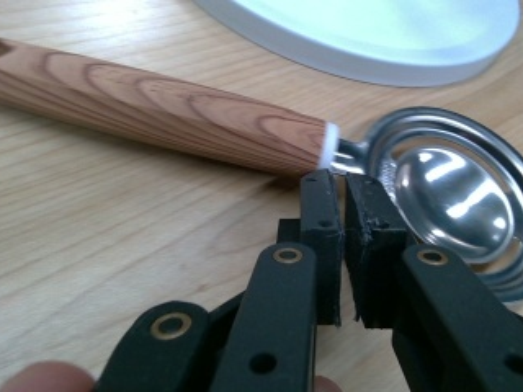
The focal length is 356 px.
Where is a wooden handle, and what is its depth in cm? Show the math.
Location: (144, 105)
Edges: (127, 138), (144, 70)
Apparent size = √((144 - 127)² + (138 - 70)²) = 70 px
Real size ≈ 2.0 cm
Depth = focal length × real size / apparent size = 356 × 2.0 / 70 = 10.2 cm
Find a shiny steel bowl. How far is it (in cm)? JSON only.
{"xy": [468, 203], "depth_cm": 11.4}
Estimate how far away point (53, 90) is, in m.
0.096
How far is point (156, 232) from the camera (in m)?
0.098
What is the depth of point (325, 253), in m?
0.072
